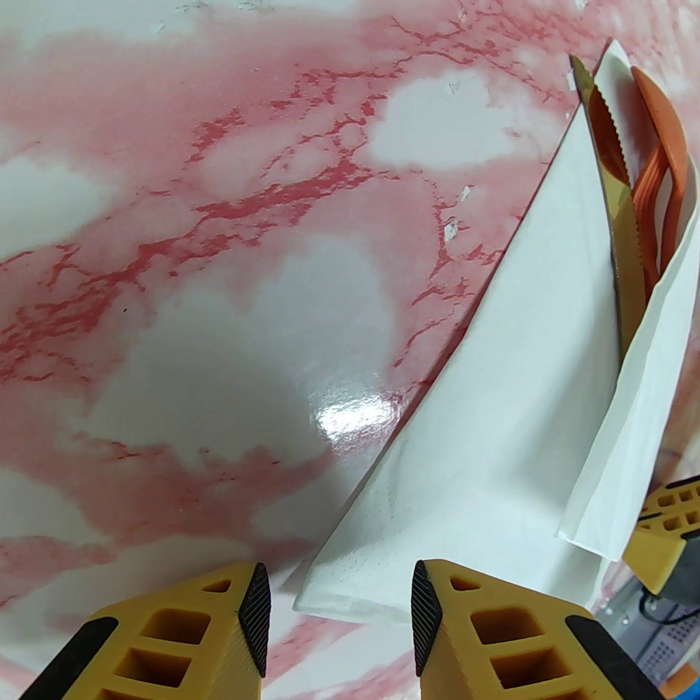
- Taking rightward in the camera view as positive, is the sideways position of the knife at column 604, row 135 minus that of the gripper positive or negative?
= positive
- Which direction, left or right, do you sweep the knife at column 604, row 135 to get it farther from the gripper, as the camera sees it?
= right
